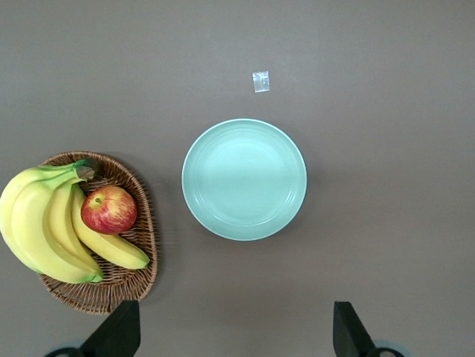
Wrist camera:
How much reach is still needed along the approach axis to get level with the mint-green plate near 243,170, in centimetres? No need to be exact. Roughly 38 cm ahead of the tips.
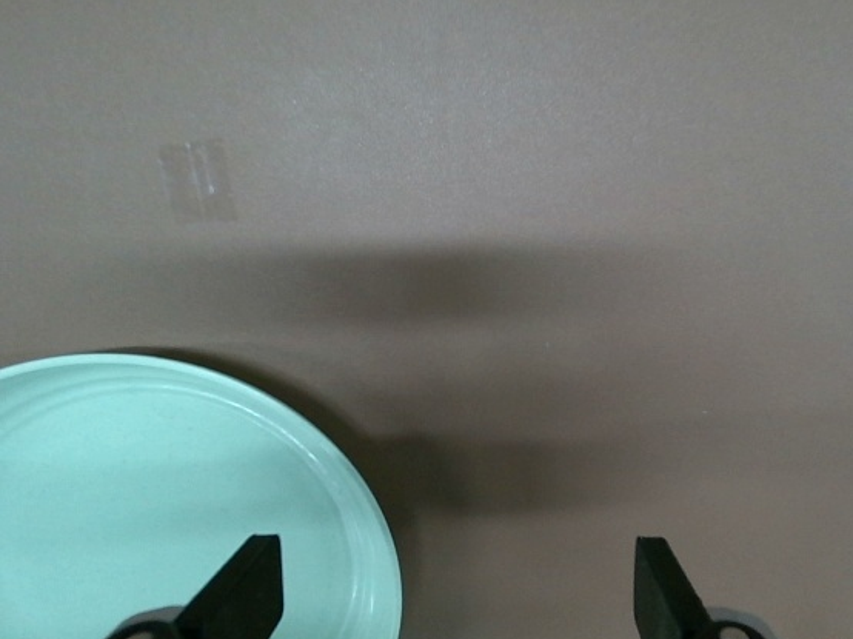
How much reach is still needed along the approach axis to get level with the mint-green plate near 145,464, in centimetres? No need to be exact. Roughly 7 cm ahead of the tips.
